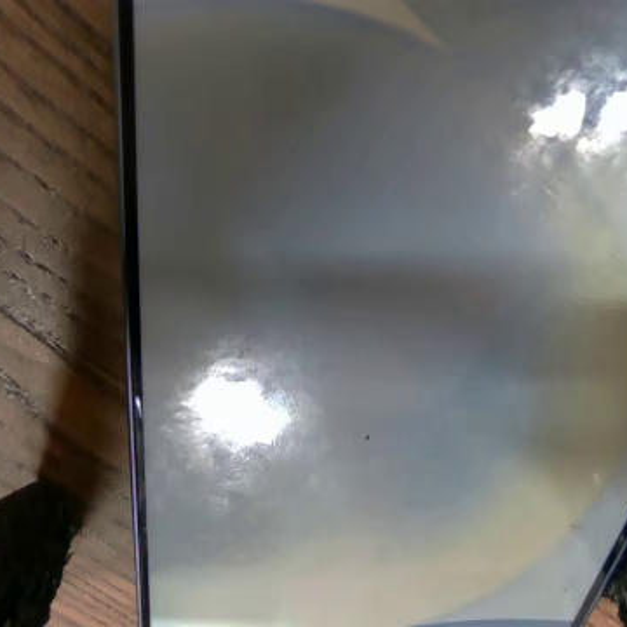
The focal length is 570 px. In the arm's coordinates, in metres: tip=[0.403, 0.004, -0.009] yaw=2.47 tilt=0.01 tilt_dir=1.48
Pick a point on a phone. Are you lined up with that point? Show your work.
Phone: pixel (467, 197)
Where the gripper would land: (337, 514)
Error right in the picture ≈ 0.016 m
Error up in the picture ≈ 0.055 m
Picture right, in the arm's axes = (cos(yaw), sin(yaw)) = (cos(2.47), sin(2.47)) = (-0.783, 0.622)
Picture up, in the arm's axes = (-sin(yaw), cos(yaw)) = (-0.622, -0.783)
Move = error right * picture right + error up * picture up = 0.016 * (-0.783, 0.622) + 0.055 * (-0.622, -0.783) = (-0.047, -0.033) m
Goal = tip + move = (0.403, 0.004) + (-0.047, -0.033) = (0.356, -0.029) m
Length of the move = sqrt((-0.047)^2 + (-0.033)^2) = 0.057 m
Lined up (within 0.02 m)? 0.057 >= 0.02, so no
